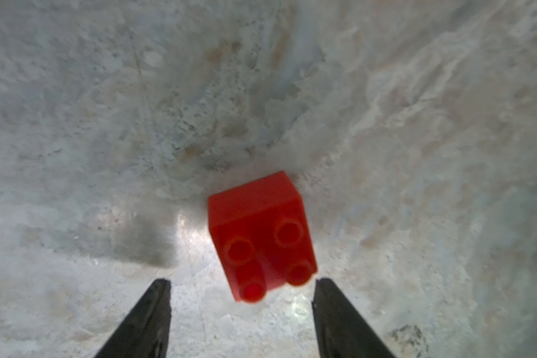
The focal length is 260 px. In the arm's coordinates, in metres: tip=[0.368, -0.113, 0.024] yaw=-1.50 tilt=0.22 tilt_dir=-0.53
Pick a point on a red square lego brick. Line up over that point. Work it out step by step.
Red square lego brick: at (261, 237)
Going straight down, the gripper lands at: (241, 287)
Gap right in the image ≈ 0.005 m
Gap up in the image ≈ 0.024 m
Image right, in the arm's axes = (cos(yaw), sin(yaw)) = (cos(-1.50), sin(-1.50)) = (0.071, -0.997)
Image up, in the arm's axes = (-sin(yaw), cos(yaw)) = (0.997, 0.071)
Move = gap right · image right + gap up · image up = 0.005 · (0.071, -0.997) + 0.024 · (0.997, 0.071) = (0.024, -0.003) m
Target = tip + move = (0.368, -0.113) + (0.024, -0.003) = (0.392, -0.116) m
Length of the move = √(0.024² + (-0.003)²) = 0.024 m
Already lined up (within 0.02 m)? 0.024 ≥ 0.02, so no
